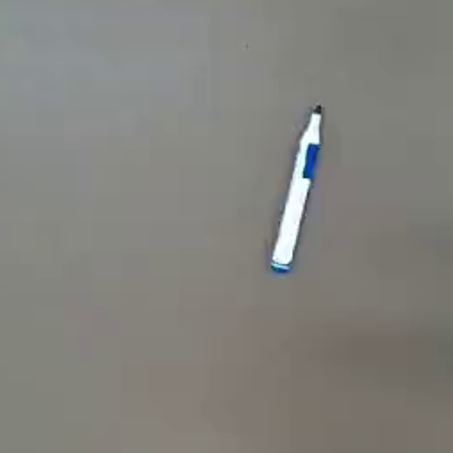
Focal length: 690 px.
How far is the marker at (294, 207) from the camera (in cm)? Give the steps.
True size ≈ 13.4 cm
Endpoints: (279, 271), (318, 108)
Size in the image = sqrt((318 - 279)^2 + (271 - 108)^2) = 168 px
Depth = focal length * true size / size in the image = 690 * 13.4 / 168 = 55.0 cm
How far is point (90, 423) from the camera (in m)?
0.609
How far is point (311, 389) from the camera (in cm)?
59.0
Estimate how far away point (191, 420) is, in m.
0.602
